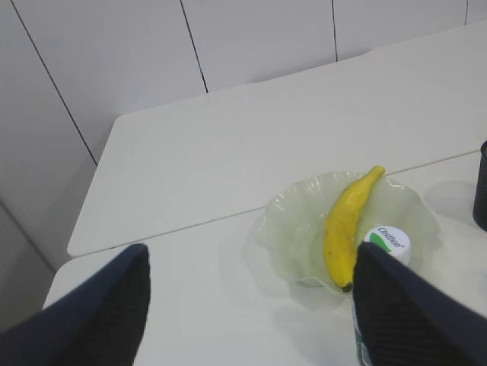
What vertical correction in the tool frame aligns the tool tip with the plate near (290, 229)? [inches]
down 7.7
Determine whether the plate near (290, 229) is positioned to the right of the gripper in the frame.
Yes.
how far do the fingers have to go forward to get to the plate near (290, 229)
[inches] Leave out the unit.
14.3
